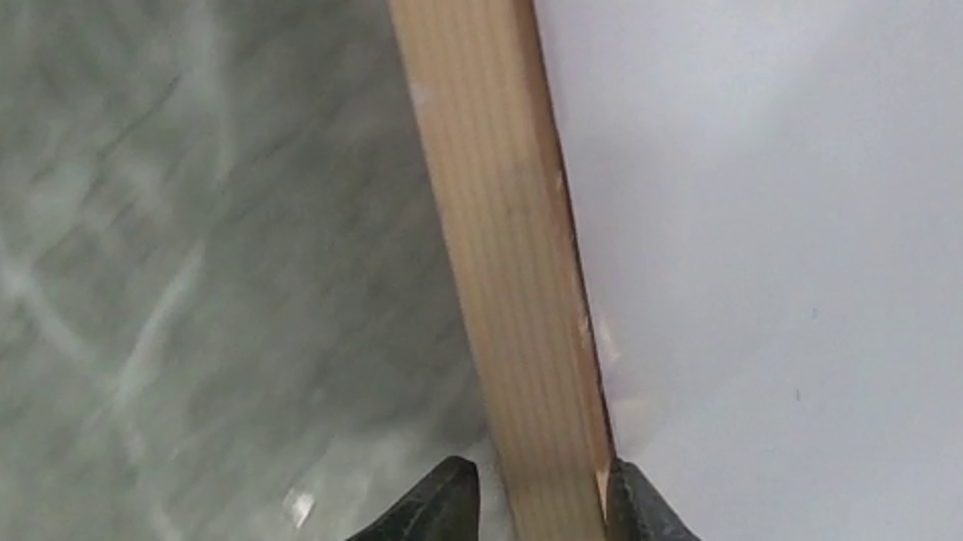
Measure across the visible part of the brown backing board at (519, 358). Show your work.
True size: about 2.0 cm
Opposite edges: (476, 368), (591, 342)
Apparent size = sqrt((591 - 476)^2 + (368 - 342)^2) = 118 px
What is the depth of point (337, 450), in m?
0.154
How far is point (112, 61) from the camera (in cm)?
12.2
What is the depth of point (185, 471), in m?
0.150
